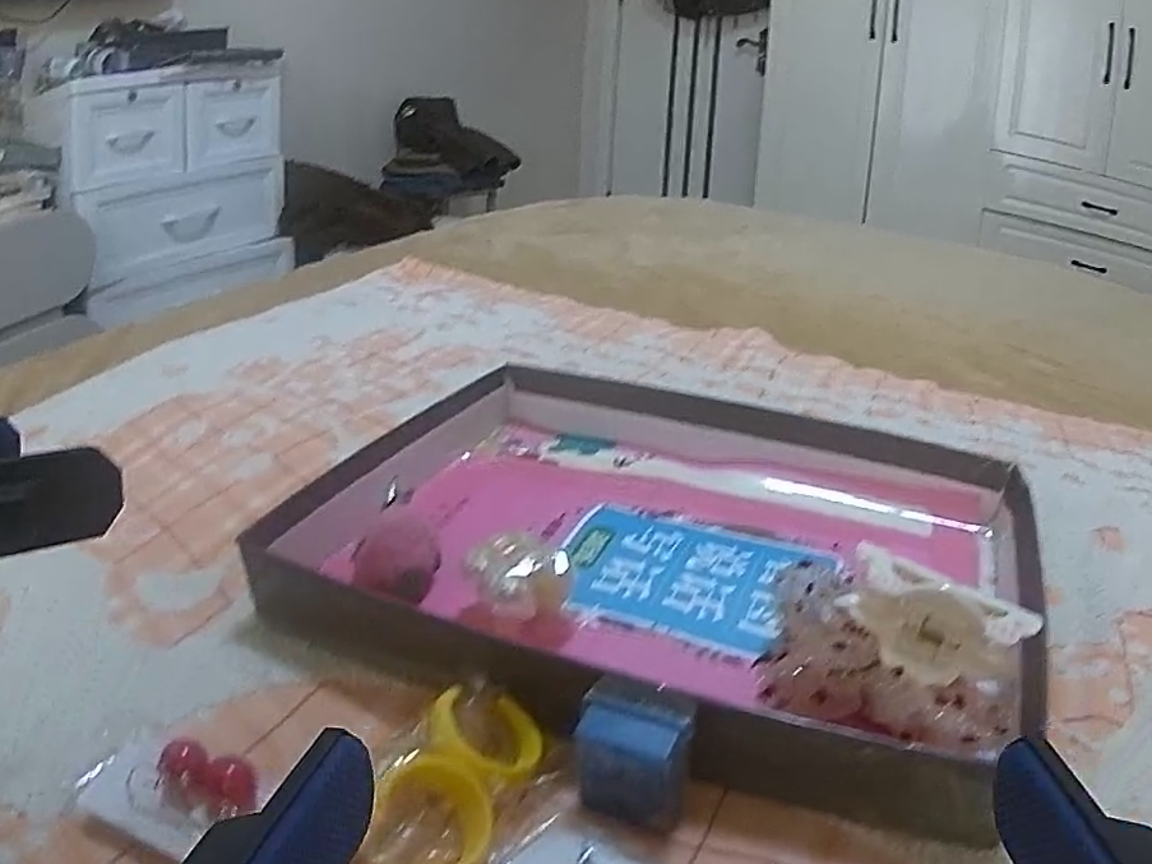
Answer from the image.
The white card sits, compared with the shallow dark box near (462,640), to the left in the photo.
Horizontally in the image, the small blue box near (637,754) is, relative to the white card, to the right.
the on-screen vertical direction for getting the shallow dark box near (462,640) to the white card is down
